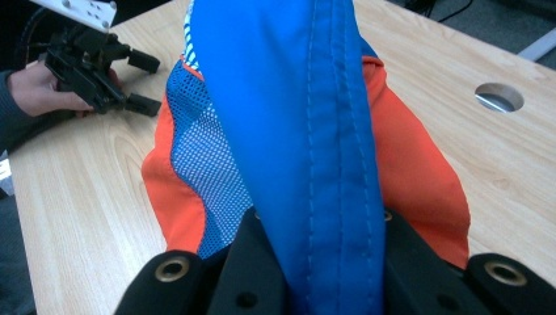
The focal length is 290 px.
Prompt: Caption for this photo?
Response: Gripper holding colorful fabric item

Prompt: Which object has the greater depth, pixel (156,301) or pixel (382,43)?
Response: pixel (382,43)

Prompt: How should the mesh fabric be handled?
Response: Grip it by the sturdy blue stitched part and avoid snagging the mesh.

Prompt: Please tell me the depth of the point near (308,131) as seen from the camera. (in centimetres) No need to be exact. Number only.
Response: 7

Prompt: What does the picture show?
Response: A black gripper holds a blue and orange fabric item with a mesh panel over a light wood table, while a hand holds another black gripper at the left.

